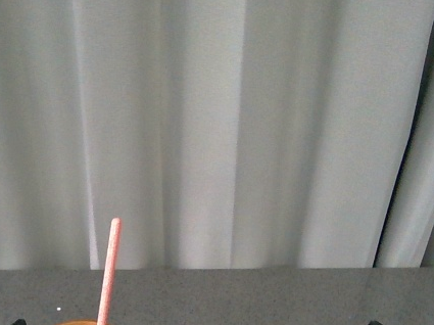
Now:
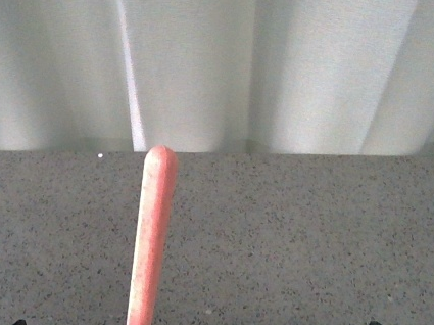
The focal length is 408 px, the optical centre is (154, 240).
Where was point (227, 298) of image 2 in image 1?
out of view
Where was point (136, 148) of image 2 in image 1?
[92, 267]
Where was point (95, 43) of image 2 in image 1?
[71, 203]
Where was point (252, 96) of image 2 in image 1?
[164, 235]
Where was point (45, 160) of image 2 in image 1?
[30, 275]
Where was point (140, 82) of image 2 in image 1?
[98, 224]
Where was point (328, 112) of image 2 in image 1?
[207, 242]
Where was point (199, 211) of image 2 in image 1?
[134, 299]
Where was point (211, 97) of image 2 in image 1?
[140, 234]
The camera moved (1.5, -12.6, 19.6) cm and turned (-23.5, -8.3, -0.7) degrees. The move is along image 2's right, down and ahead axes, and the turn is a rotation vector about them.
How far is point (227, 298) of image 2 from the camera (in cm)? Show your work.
Match in image 1: out of view, so can't triangulate
Estimated depth ≈ 30.8 cm
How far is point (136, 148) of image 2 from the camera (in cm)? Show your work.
Match in image 1: (92, 267)
Lens distortion: small
With the camera's turn undone = (92, 267) rotated by (23.5, 8.3, 0.7) degrees = (151, 94)
Shift in y = 94 - 148 = -54 px
Pixels from centre = 94 - 240 = -146 px
Depth = (focal length * move down - pixels from centre * move ahead) / shift = (408 * (-12.6) - (-146) * 19.6) / (-54) = (-5140.8 - (-2861.6)) / (-54) = -2279.2 / (-54) = 42.2 cm
